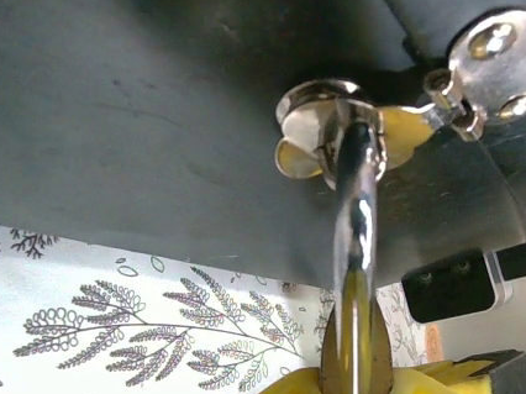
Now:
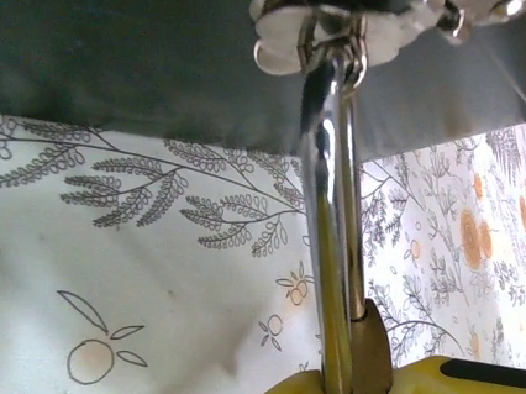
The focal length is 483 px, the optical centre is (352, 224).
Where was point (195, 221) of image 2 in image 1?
[197, 370]
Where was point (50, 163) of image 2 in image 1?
[101, 343]
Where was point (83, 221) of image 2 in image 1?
[119, 384]
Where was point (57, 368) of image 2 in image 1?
out of view
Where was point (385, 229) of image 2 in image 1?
hidden
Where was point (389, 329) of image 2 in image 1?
out of view
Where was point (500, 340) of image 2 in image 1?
out of view
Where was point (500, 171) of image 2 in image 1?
hidden
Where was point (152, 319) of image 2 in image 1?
out of view
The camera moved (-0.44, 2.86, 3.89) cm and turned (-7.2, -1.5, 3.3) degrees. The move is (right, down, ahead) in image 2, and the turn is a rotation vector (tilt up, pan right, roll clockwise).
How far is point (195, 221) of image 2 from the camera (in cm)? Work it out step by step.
In image 1: (197, 370)
Lens distortion: small
Corrected for the turn = (197, 370) rotated by (7.2, 1.5, -3.3) degrees = (222, 313)
Shift in y = 313 − 221 = 92 px
Pixels from centre = 313 − 224 = 89 px
Depth = (focal length × move down − pixels from centre × move ahead) / shift = (483 × 2.86 − 89 × 3.89) / 92 = (1381.38 − 346.21) / 92 = 1035.17 / 92 = 11.3 cm
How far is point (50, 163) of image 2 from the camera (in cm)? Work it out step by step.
In image 1: (101, 343)
Lens distortion: small
Corrected for the turn = (101, 343) rotated by (7.2, 1.5, -3.3) degrees = (128, 292)
Shift in y = 292 − 163 = 129 px
Pixels from centre = 292 − 224 = 68 px
Depth = (focal length × move down − pixels from centre × move ahead) / shift = (483 × 2.86 − 68 × 3.89) / 129 = (1381.38 − 264.52) / 129 = 1116.86 / 129 = 8.7 cm
